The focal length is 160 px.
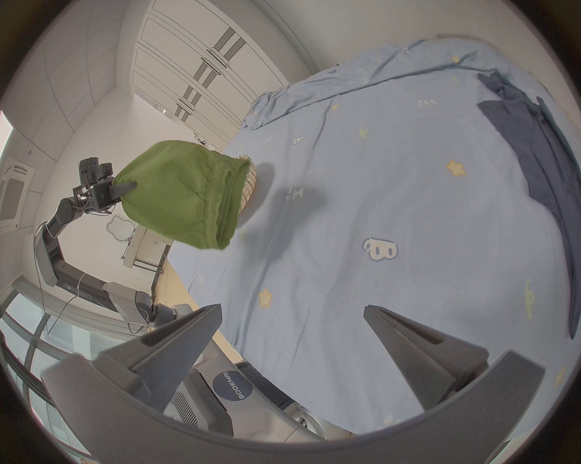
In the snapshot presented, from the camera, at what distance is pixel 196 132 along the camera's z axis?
5.875 feet

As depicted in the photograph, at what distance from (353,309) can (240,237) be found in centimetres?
34.2

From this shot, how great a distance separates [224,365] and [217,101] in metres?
2.009

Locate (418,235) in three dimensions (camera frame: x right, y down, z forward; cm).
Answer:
(18.4, 0.5, 18.6)

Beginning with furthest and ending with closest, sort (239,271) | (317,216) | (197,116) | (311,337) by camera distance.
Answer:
(197,116), (239,271), (317,216), (311,337)

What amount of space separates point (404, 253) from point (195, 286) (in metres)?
0.596

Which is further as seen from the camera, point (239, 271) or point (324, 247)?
point (239, 271)

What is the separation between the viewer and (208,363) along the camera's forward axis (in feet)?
0.843

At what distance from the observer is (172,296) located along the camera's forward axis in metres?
1.969

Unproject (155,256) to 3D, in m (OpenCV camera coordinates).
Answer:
(-2.942, 0.529, 2.731)

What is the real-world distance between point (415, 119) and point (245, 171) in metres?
0.401

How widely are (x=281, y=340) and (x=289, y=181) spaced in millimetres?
364

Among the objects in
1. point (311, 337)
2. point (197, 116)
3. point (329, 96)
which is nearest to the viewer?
point (311, 337)

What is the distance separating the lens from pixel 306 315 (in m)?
0.235

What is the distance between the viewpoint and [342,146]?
1.148ft

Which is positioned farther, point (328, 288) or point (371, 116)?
point (371, 116)

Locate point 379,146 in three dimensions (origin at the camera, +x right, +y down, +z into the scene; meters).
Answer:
(0.193, -0.186, 0.284)

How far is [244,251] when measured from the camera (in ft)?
1.301

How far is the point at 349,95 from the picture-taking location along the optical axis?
1.441 feet

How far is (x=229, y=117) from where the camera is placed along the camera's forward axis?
4.695ft

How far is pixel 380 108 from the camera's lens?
0.326 meters

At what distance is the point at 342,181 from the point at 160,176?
13.68 inches

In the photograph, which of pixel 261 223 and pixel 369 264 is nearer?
pixel 369 264
